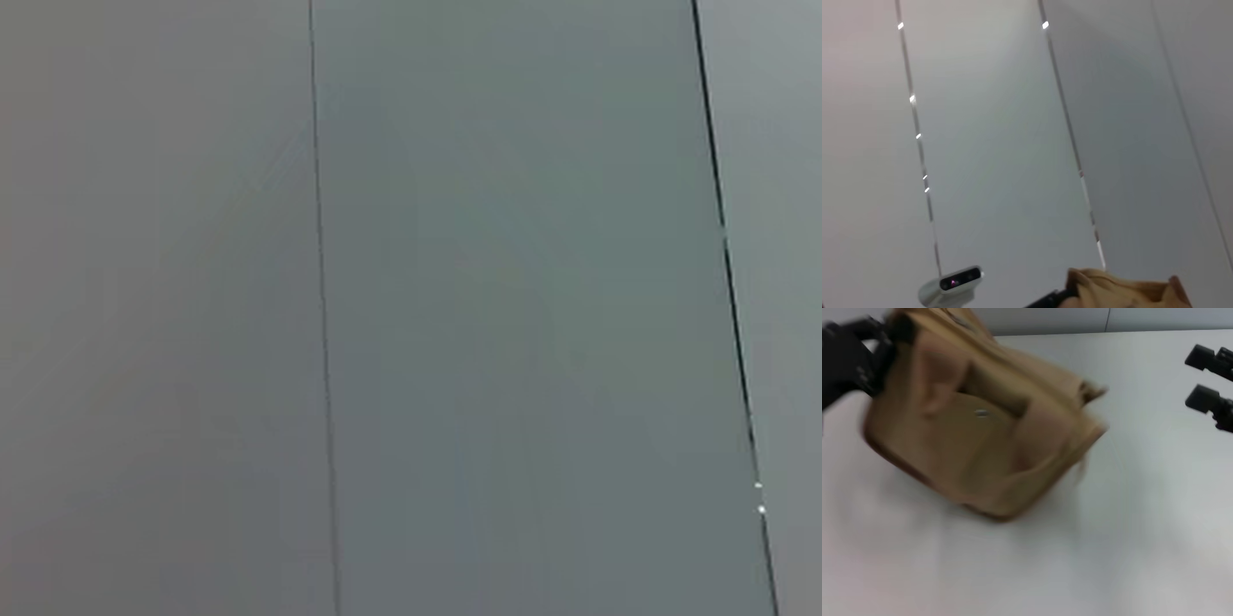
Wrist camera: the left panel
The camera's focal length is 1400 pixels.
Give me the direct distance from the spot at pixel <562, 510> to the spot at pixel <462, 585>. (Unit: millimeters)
101
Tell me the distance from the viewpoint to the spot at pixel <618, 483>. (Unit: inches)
32
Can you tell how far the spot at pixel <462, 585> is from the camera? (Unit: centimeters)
68
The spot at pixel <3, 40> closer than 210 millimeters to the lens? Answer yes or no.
no
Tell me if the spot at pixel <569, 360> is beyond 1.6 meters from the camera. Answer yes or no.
no
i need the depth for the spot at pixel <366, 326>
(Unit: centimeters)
66
